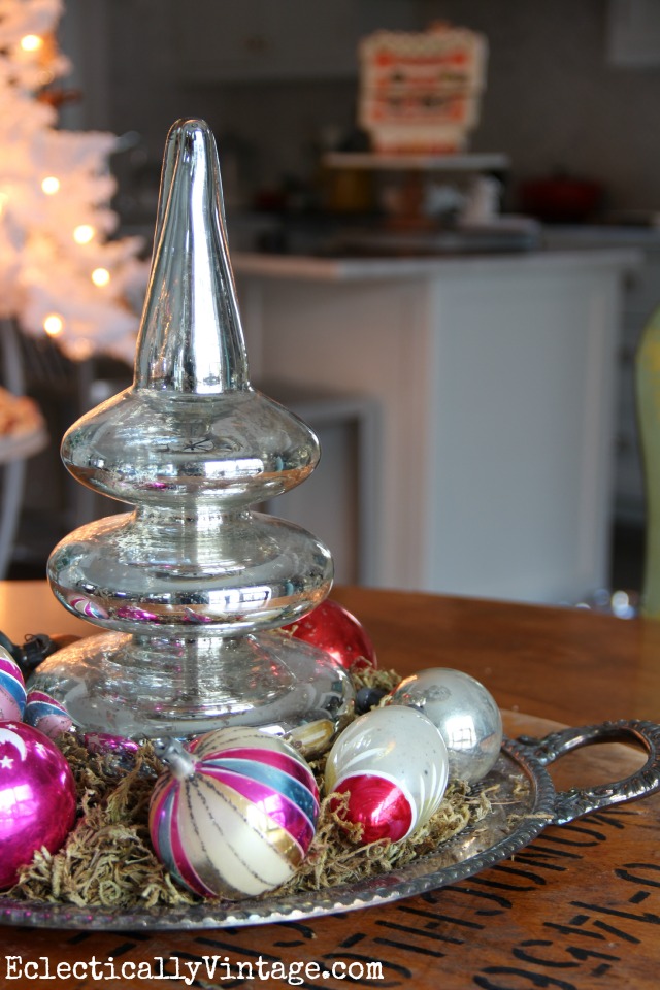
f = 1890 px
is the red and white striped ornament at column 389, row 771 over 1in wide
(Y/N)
Y.
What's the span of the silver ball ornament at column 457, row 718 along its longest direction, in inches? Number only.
2.0
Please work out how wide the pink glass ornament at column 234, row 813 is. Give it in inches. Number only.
2.5
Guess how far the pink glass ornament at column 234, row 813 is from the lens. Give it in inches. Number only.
27.2
